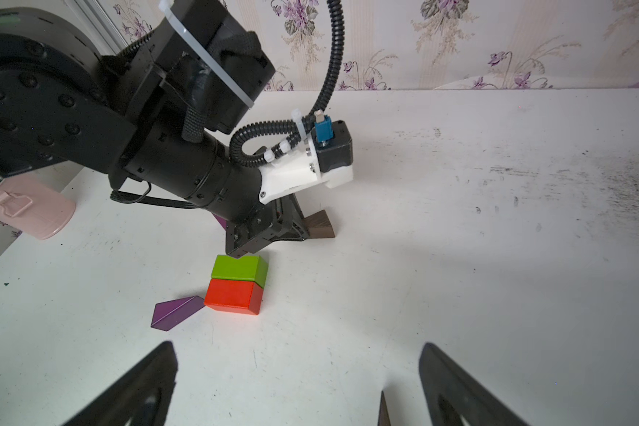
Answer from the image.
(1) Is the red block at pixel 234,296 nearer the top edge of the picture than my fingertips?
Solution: Yes.
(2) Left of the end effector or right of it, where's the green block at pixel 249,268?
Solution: Aligning the TCP with the green block at pixel 249,268 requires a shift to the left.
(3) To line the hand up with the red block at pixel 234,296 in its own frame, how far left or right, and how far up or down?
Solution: The sideways and vertical offset from the gripper's axis to the red block at pixel 234,296 is 0.065 m left and 0.113 m down.
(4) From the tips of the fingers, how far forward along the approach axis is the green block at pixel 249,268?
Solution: The approach-axis offset between the TCP and the green block at pixel 249,268 is 0.175 m.
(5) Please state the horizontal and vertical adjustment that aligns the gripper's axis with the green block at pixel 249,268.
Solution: To line the gripper up with the green block at pixel 249,268 in its own frame, it should move 0.051 m left and 0.094 m down.
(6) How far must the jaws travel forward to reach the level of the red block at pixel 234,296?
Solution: The forward distance from the fingertips along the approach axis to the red block at pixel 234,296 is 0.150 m.
